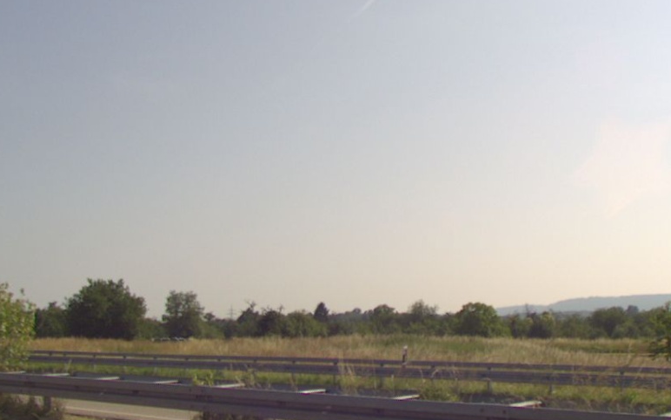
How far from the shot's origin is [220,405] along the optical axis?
9.52 m

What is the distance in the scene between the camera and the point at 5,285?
45.6 ft

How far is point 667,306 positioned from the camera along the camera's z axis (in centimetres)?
5057

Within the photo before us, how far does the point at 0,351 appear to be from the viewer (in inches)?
559

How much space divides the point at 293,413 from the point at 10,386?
6076 millimetres

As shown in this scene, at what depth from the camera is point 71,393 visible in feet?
37.7

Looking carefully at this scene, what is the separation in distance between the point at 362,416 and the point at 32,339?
307 inches

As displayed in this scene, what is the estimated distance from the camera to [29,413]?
1281 cm

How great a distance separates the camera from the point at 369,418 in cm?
805

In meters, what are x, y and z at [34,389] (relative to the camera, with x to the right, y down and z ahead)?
(-4.35, 2.51, 12.39)

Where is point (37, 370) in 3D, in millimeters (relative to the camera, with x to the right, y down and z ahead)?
(-4687, 2480, 13563)

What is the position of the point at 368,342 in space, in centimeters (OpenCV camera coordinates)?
(213, 831, 5523)

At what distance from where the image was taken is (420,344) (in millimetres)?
54766

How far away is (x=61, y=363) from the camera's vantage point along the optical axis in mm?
12676
